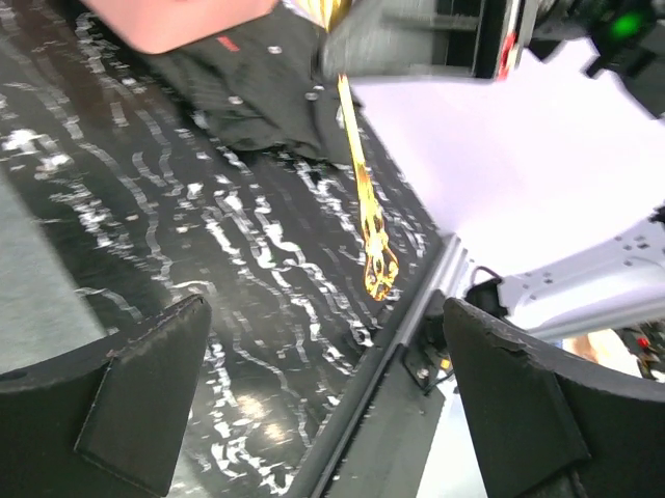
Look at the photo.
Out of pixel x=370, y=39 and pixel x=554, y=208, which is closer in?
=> Pixel x=370, y=39, by the look of it.
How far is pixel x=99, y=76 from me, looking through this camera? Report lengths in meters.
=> It's 0.405 m away.
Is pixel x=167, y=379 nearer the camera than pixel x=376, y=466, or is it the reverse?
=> That would be pixel x=167, y=379.
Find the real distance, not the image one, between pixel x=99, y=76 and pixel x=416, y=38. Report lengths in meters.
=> roughly 0.363 m
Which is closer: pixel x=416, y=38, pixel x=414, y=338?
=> Pixel x=416, y=38 is nearer the lens.
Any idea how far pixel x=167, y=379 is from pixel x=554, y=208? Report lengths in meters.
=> That's roughly 0.832 m.
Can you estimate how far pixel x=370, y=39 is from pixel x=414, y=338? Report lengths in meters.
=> The distance is about 0.500 m.
